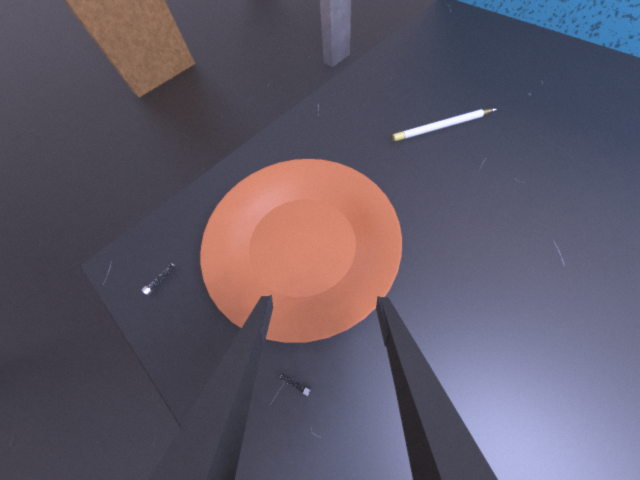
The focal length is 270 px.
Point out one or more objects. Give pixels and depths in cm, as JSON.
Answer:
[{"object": "bolt", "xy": [296, 385], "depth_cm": 21.9}, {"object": "pen", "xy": [440, 124], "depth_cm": 33.0}, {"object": "plate", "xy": [302, 248], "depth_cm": 27.5}]

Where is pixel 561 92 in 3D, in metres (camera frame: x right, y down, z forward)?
(0.317, -0.194, 0.349)

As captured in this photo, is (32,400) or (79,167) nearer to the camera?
(32,400)

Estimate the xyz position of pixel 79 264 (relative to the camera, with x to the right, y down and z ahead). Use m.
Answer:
(-1.005, 0.102, 1.112)

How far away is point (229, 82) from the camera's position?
1577 mm

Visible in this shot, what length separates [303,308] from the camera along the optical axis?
24.3 centimetres

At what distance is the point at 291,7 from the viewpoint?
1.905 metres

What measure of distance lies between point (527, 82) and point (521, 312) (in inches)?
12.74

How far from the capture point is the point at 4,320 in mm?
1028

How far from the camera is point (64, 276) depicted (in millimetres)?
1092

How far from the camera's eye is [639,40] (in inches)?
14.07

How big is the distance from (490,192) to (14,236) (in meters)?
1.812

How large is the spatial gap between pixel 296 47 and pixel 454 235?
1.882 meters

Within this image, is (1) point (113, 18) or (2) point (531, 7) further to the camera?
(1) point (113, 18)

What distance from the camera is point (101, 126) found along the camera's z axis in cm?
149.1

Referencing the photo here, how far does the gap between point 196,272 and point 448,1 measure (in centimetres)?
60.5

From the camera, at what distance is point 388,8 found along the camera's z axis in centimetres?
180.0

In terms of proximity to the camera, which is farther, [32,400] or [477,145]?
[32,400]
